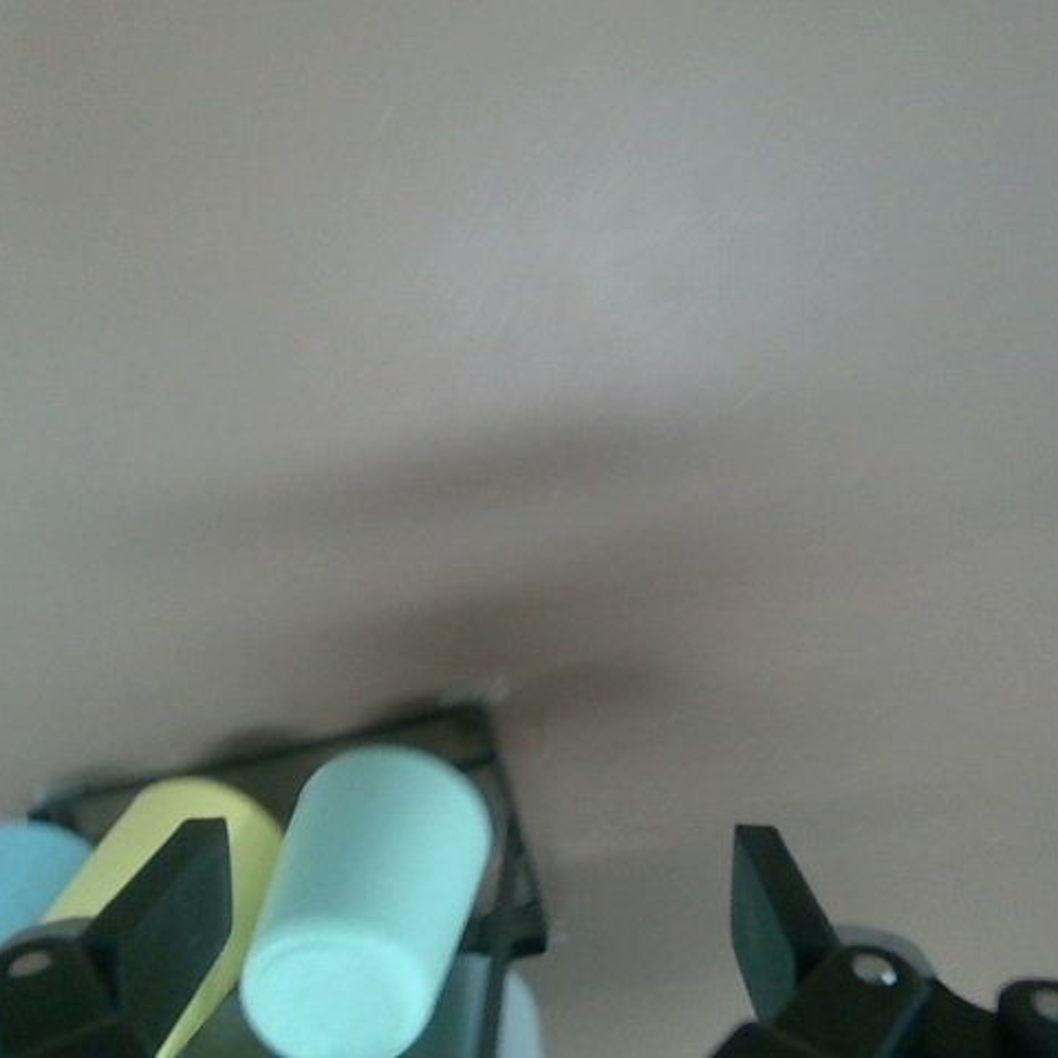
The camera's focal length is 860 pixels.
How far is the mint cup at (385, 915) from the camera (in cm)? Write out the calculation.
True span ≈ 6.6 cm
Endpoints: (273, 879), (460, 939)
Span in pixels = √((460 - 273)² + (939 - 879)²) = 196 px
Distance = focal length · true span / span in pixels = 860 · 6.6 / 196 = 29.0 cm
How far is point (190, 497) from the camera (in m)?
0.387
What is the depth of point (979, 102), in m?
0.348
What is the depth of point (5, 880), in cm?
32.0
